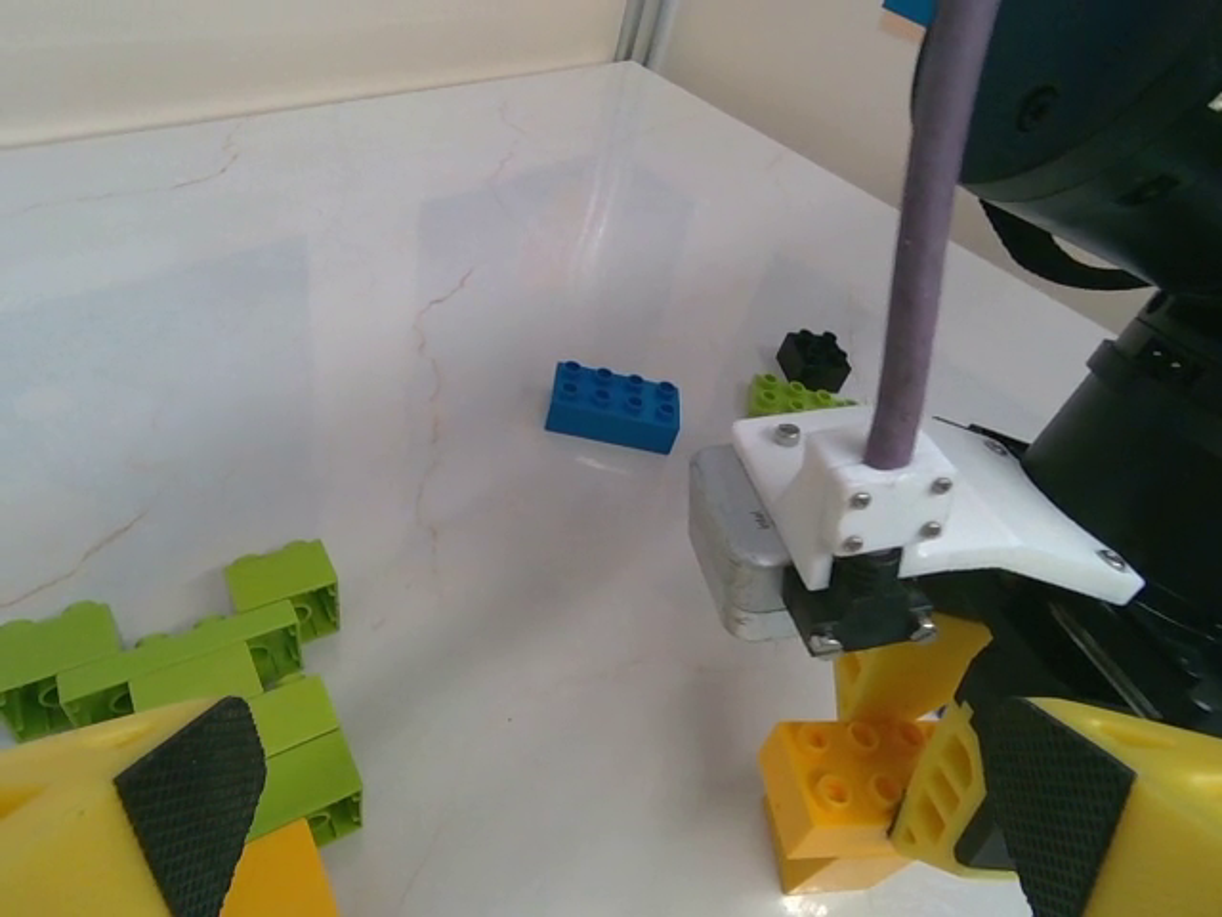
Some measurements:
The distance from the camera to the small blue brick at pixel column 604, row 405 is 359 millimeters.
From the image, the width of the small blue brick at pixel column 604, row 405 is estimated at 35 millimeters.
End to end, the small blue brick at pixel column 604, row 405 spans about 61 millimeters.
